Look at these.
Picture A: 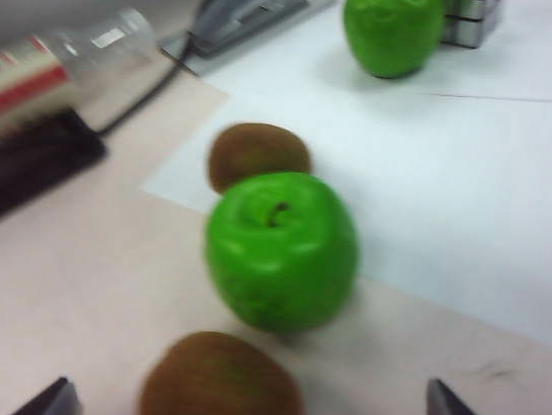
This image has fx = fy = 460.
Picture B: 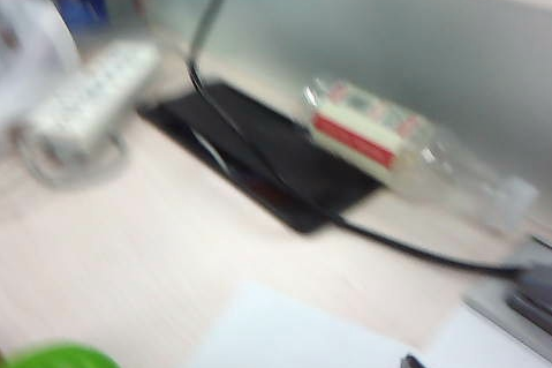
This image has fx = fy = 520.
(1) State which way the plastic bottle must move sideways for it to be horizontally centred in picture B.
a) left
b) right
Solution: a)
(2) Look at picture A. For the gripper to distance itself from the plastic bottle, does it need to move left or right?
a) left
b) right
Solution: b)
